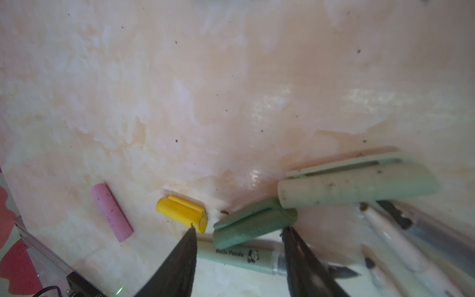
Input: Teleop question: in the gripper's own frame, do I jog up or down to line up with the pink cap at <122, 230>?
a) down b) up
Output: a
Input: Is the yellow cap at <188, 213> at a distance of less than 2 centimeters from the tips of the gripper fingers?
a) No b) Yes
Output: a
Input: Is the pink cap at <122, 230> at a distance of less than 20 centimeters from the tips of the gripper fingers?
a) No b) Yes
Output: b
